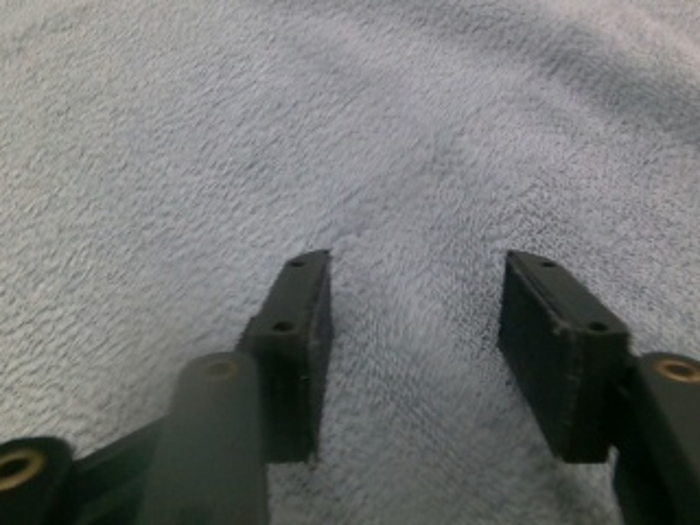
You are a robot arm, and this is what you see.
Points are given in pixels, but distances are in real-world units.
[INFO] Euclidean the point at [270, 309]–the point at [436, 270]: 51 mm
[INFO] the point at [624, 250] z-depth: 119 mm
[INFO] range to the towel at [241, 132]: 160 mm
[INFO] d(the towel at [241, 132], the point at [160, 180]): 31 mm
